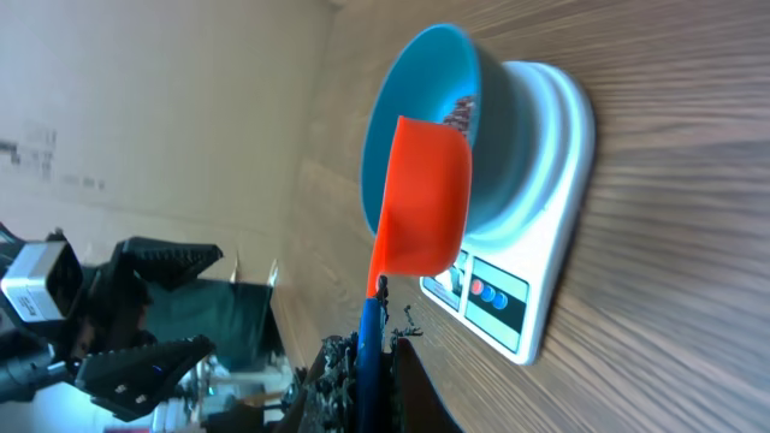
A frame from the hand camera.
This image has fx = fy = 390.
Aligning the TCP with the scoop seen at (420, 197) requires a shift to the right.
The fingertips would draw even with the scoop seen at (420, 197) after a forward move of 2.0 inches.
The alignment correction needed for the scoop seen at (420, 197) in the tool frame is 0.5 inches to the right and 0.8 inches up.
